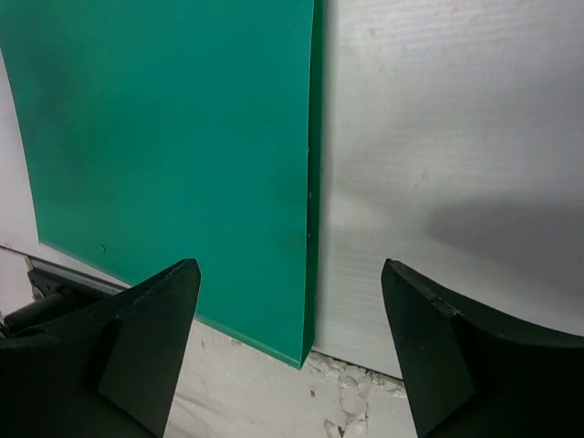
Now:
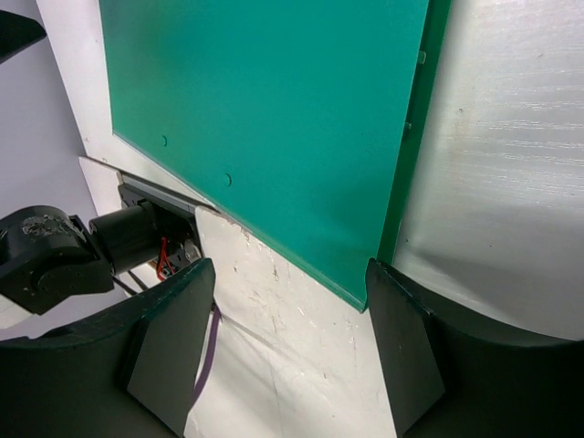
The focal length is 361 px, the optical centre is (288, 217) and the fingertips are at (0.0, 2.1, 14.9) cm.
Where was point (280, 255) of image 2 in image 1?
[210, 327]
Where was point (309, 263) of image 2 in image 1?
[239, 331]
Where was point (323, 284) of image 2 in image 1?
[254, 346]
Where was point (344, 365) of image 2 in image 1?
[266, 411]
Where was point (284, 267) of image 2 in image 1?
[210, 340]
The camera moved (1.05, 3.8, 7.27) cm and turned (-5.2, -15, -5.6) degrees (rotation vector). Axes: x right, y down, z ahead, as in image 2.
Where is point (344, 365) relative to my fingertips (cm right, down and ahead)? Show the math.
Match in image 1: (266, 411)
Lens distortion: small
Corrected for the turn = (266, 411) rotated by (5.2, 15, 5.6) degrees = (343, 374)
Shift in y = 374 − 365 = 9 px, too small to triangulate
Depth by eye ≈ 22.6 cm
Right of the camera = (x − centre x) × depth / focal length = (344 − 288) × 22.6 / 361 = 3.5 cm
Down from the camera = (y − centre y) × depth / focal length = (365 − 217) × 22.6 / 361 = 9.3 cm
From the fingertips = (right, down, depth) − fingertips = (3.5, 9.3, 22.6) − (0.0, 2.1, 14.9) = (3.5, 7.2, 7.7) cm
Between the fingers? no
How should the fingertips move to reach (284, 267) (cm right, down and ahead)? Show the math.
Match in image 1: (210, 340)
Lens distortion: small
Corrected for the turn = (210, 340) rotated by (5.2, 15, 5.6) degrees = (297, 299)
Shift in y = 299 − 267 = 32 px
Pixels from centre = 299 − 217 = 82 px
Depth = (focal length × move down − pixels from centre × move ahead) / shift = (361 × 3.8 − 82 × 7.27) / 32 = (1371.8 − 596.14) / 32 = 775.66 / 32 = 24.2 cm
Right of the camera = (x − centre x) × depth / focal length = (284 − 288) × 24.2 / 361 = -0.3 cm
Down from the camera = (y − centre y) × depth / focal length = (267 − 217) × 24.2 / 361 = 3.4 cm
From the fingertips = (right, down, depth) − fingertips = (-0.3, 3.4, 24.2) − (0.0, 2.1, 14.9) = (-0.3, 1.3, 9.3) cm
Between the fingers? no
